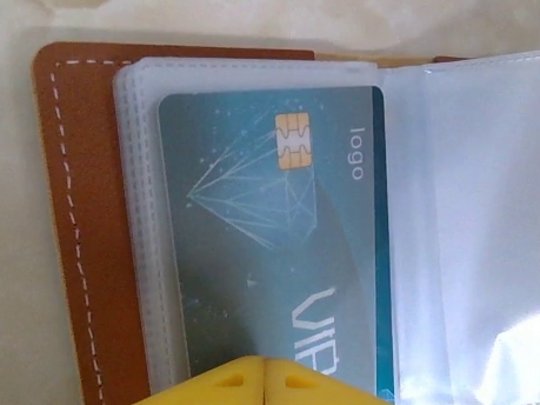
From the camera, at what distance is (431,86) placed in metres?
0.122

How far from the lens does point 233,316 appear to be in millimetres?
92

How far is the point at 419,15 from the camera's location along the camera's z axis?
0.436 ft

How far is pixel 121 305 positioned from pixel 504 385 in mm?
116

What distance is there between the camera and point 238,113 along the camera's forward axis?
89mm

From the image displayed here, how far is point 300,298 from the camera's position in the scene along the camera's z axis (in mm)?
100

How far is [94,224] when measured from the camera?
0.276 ft

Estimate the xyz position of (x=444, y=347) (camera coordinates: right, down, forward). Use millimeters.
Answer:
(49, 41, 131)

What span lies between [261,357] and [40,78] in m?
0.065

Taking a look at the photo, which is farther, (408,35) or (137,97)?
(408,35)

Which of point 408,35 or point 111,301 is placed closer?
point 111,301

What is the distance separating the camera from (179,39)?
0.095m

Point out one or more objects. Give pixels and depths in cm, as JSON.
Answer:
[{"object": "leather cover", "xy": [86, 221], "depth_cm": 8.4}, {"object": "blue credit card", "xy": [268, 221], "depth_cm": 9.4}]

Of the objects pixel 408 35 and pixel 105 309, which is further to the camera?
pixel 408 35

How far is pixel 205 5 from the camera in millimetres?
98

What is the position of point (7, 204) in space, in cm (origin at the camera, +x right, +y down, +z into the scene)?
(-4.6, 0.0, 7.9)

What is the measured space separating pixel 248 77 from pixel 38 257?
0.169ft

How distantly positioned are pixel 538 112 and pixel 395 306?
0.222 feet
